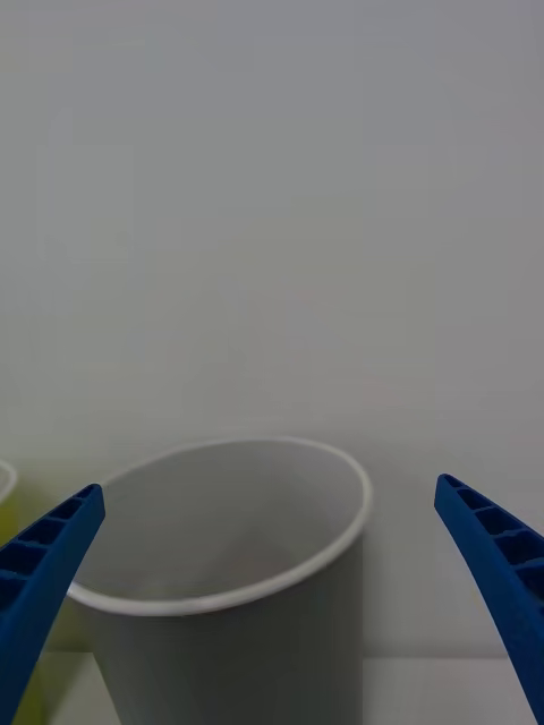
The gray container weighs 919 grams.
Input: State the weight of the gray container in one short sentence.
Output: The gray container weighs 919 grams.
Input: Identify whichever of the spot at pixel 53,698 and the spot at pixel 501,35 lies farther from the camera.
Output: the spot at pixel 53,698
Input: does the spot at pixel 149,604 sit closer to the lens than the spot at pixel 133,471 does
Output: yes
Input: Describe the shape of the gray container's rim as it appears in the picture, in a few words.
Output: Oval
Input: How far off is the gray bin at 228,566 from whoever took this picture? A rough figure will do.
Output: 370 millimetres
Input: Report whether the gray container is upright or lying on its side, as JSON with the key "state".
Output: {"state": "upright"}
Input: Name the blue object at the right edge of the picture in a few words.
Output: A gripper finger
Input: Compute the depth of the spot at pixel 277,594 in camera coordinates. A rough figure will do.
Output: 207 millimetres
